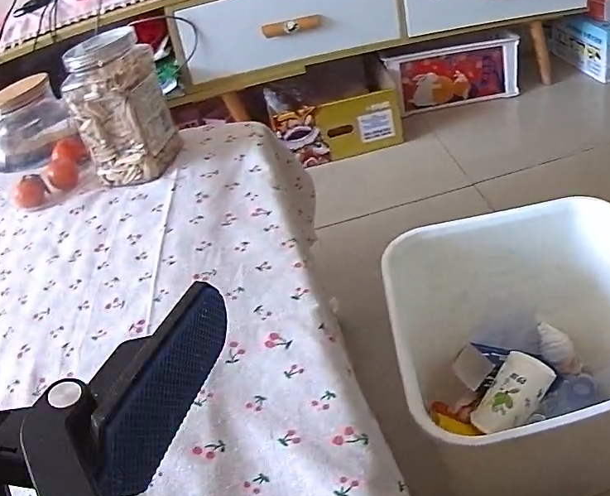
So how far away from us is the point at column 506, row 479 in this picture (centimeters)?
It's about 34.5 centimeters away.
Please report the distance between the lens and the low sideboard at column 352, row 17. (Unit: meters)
0.988 meters, roughly.
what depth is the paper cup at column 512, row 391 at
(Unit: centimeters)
It's roughly 43.9 centimeters from the lens.
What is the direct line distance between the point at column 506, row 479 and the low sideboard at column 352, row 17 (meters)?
Around 0.925 meters, point to point.
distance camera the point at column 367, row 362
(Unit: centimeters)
I'd say 68.3 centimeters.
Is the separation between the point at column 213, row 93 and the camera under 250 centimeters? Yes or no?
Yes
